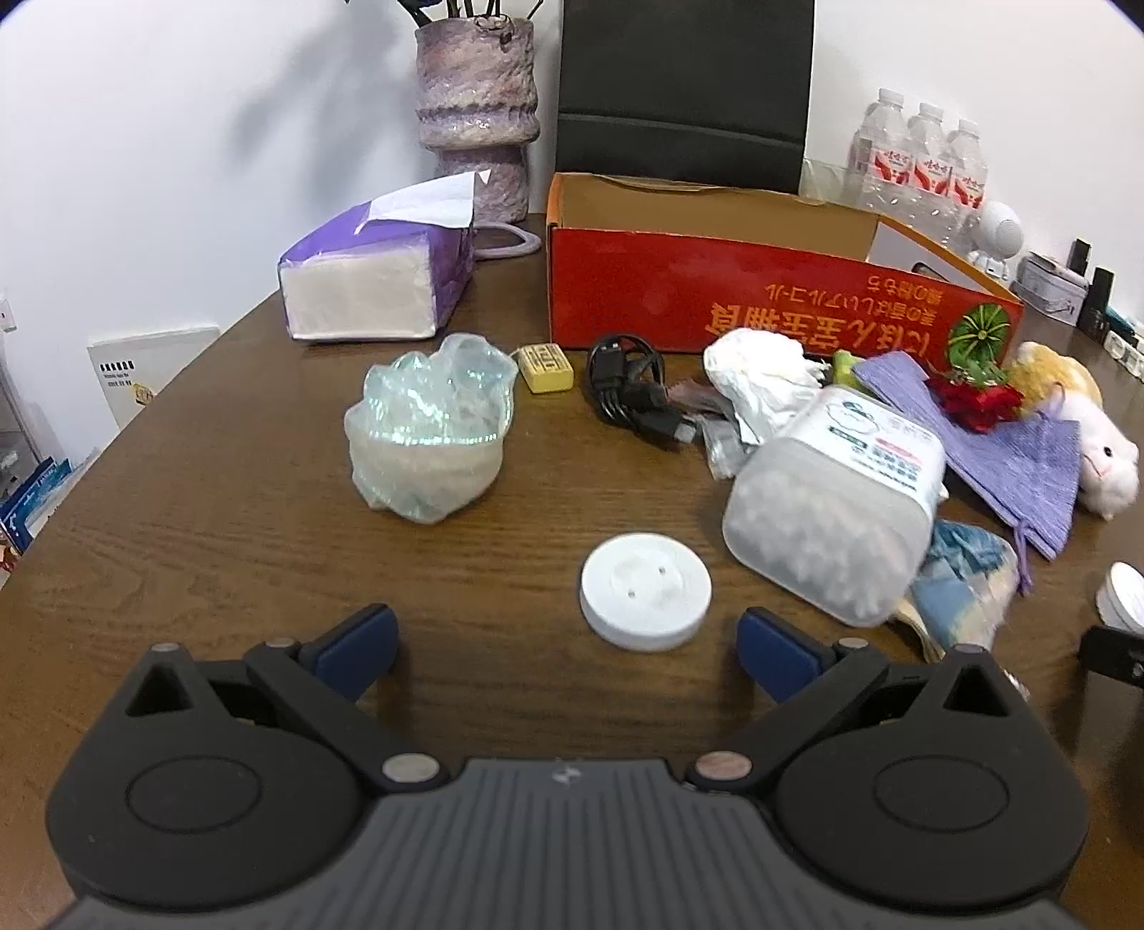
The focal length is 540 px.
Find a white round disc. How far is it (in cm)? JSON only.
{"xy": [646, 603], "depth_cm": 15.9}
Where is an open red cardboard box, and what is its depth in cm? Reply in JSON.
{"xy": [750, 300], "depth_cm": 27.3}
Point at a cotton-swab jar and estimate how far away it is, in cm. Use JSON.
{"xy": [836, 501], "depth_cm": 14.9}
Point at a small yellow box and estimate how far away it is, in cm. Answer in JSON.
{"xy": [548, 367], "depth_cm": 26.4}
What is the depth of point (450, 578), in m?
0.176
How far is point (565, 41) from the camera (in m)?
0.395
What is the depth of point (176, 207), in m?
0.606
